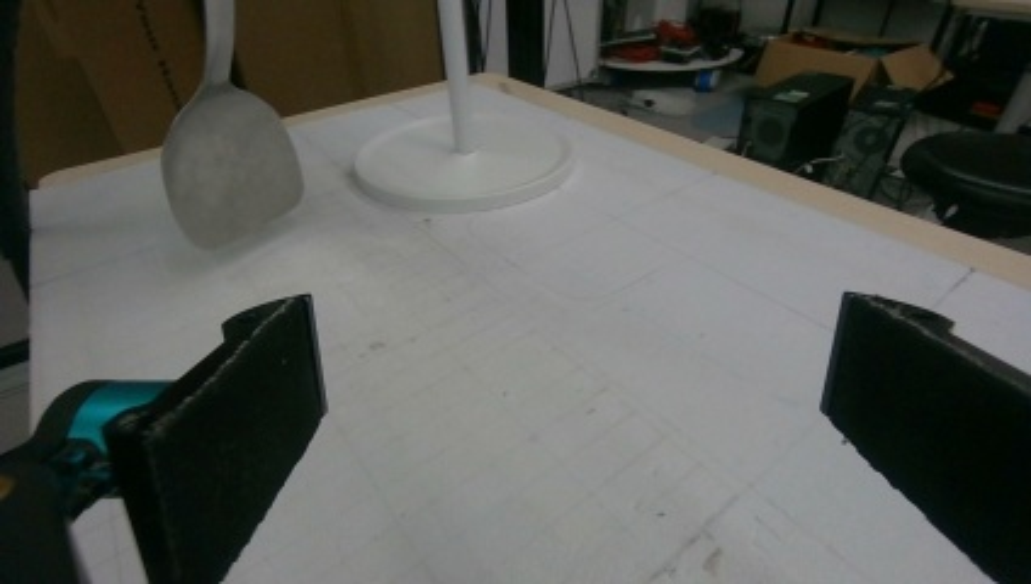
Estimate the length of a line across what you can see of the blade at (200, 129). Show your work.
Physical size: about 7.0 cm
Opposite edges: (163, 145), (266, 102)
Apparent size = sqrt((266 - 163)^2 + (145 - 102)^2) = 112 px
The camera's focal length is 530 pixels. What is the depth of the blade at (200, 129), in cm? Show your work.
Distance from the camera = focal length * physical size / apparent size = 530 * 7.0 / 112 = 33.1 cm
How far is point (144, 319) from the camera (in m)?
0.330
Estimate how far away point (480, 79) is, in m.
0.803
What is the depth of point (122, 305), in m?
0.343
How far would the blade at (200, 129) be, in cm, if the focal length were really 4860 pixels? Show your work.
Distance from the camera = focal length * physical size / apparent size = 4860 * 7.0 / 112 = 303.8 cm
